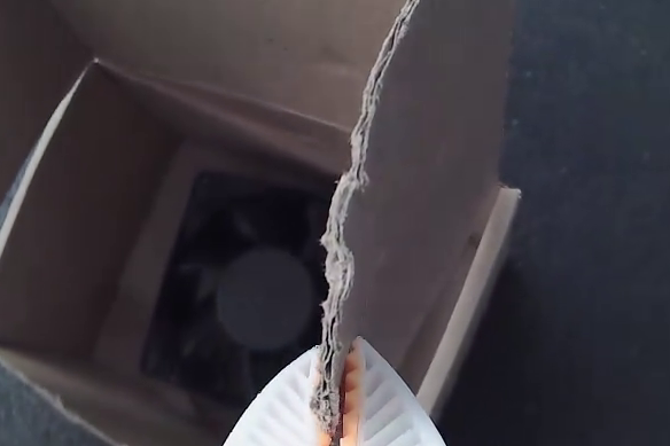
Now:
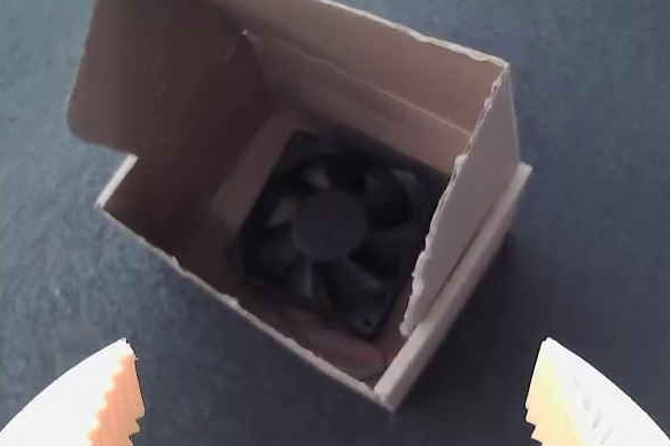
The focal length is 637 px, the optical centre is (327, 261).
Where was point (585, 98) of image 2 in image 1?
[606, 82]
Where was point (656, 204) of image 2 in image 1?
out of view
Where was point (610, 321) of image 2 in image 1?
[653, 396]
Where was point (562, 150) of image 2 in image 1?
[582, 162]
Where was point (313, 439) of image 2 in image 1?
out of view
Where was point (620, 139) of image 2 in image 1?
[656, 137]
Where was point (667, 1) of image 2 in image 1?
out of view
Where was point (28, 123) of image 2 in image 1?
out of view
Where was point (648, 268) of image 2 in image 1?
out of view
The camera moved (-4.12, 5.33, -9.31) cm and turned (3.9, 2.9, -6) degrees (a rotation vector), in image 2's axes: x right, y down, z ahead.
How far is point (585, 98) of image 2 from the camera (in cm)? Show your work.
In image 1: (606, 82)
Lens distortion: too large to triangulate
Depth ≈ 37.4 cm
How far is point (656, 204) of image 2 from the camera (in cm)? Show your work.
In image 1: out of view, so can't triangulate
Depth ≈ 34.4 cm
